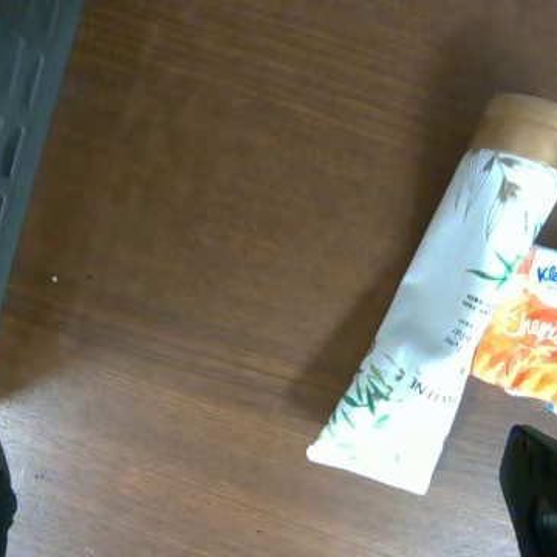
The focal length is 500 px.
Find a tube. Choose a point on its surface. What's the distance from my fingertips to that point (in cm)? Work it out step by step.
Where the fingertips would meet: pixel (253, 457), depth ≈ 9.5 cm
Tube: pixel (386, 430), depth ≈ 26.2 cm
Ahead = object depth - fingertip depth = 26.2 - 9.5 = 16.7 cm
Right of the fingertips ≈ 6.8 cm
Down from the fingertips ≈ 4.6 cm
Distance = sqrt(ahead^2 + right^2 + down^2) = sqrt(16.7^2 + 6.8^2 + 4.6^2) = 18.6 cm
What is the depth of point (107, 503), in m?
0.314
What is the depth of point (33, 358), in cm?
31.2
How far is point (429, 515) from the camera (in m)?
0.295
